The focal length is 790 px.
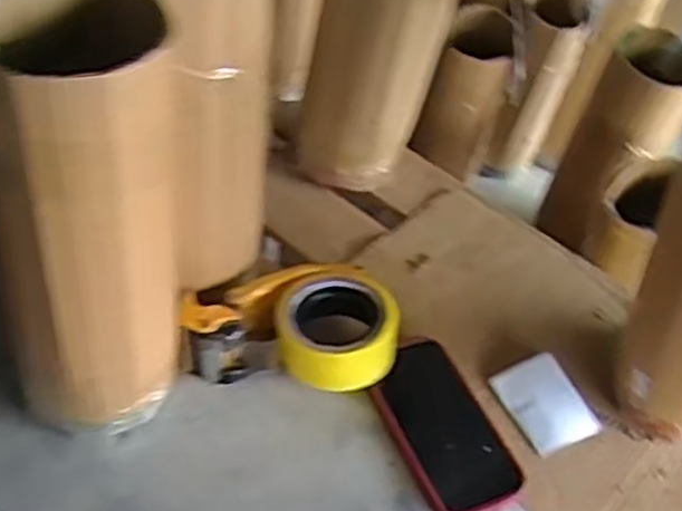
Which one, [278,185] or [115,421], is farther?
[278,185]

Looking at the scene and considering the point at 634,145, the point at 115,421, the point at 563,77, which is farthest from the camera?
the point at 563,77

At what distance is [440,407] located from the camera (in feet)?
2.083

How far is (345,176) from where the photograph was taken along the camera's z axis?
0.813m

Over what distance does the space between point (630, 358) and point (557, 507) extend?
0.441ft

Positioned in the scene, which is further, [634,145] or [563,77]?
[563,77]

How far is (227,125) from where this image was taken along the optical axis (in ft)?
1.796

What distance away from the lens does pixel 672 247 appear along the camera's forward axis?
0.537 m

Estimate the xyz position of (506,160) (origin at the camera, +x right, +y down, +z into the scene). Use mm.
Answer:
(276, -160, 1322)

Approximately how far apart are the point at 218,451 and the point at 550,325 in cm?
32.5

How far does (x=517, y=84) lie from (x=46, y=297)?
80.0 centimetres

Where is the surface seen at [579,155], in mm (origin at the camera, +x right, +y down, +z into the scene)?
(331, -138, 1095)

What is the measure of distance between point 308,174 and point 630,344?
0.364 m

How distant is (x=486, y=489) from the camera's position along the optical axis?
0.598m

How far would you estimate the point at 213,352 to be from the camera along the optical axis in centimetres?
61.1

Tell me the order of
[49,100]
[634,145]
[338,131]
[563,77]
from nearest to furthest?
[49,100] → [338,131] → [634,145] → [563,77]

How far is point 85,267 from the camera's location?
47.0cm

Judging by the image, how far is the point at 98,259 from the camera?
46.9 centimetres

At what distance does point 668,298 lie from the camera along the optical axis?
55.6cm

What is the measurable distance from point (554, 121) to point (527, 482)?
816 millimetres

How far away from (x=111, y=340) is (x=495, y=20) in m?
0.723

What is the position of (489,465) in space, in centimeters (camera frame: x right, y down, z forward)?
(11.4, 16.2, 60.6)
